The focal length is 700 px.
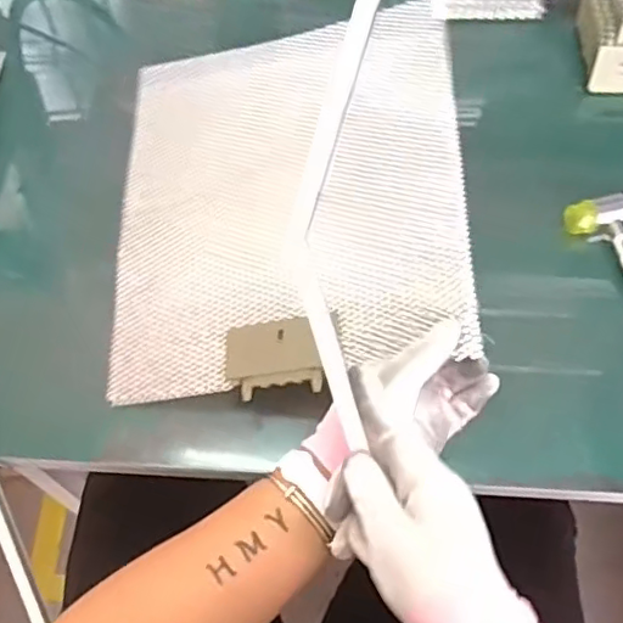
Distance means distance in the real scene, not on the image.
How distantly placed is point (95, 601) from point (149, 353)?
0.197 metres

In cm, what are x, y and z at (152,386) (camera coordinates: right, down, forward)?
(-11.8, 5.6, 51.6)

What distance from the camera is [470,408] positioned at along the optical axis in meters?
0.498

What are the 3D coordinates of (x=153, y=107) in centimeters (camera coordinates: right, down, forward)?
(-14.2, -18.0, 65.0)

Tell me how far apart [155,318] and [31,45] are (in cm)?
75.3

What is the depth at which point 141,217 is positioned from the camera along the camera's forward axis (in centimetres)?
59.3

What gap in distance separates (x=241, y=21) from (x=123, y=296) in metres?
0.383

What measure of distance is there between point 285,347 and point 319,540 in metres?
0.144

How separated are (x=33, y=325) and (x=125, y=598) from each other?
0.998m

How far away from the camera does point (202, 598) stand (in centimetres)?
38.8

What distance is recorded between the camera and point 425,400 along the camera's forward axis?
1.597 ft

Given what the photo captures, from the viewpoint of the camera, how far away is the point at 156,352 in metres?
0.532

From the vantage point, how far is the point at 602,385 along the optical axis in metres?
1.155

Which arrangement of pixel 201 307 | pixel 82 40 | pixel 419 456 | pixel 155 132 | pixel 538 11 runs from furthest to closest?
pixel 82 40, pixel 538 11, pixel 155 132, pixel 201 307, pixel 419 456

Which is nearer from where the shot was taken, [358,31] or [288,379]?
[358,31]

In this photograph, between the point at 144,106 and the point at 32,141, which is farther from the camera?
the point at 32,141

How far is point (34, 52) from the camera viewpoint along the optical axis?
3.654ft

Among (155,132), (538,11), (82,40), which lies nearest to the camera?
(155,132)

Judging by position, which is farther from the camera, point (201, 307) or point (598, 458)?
point (598, 458)

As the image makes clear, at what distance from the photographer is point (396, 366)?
0.451 metres

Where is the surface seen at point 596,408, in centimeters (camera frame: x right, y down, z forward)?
(46.9, 16.1, 115.9)

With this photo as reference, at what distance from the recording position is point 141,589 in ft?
1.278

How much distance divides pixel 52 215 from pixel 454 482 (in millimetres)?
1081
